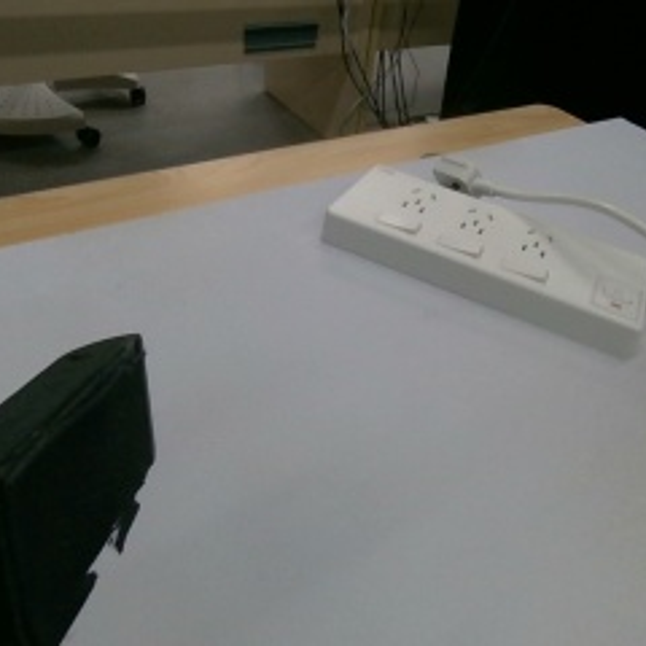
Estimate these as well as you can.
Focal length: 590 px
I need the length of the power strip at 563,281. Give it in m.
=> The actual length of the power strip at 563,281 is close to 0.210m.
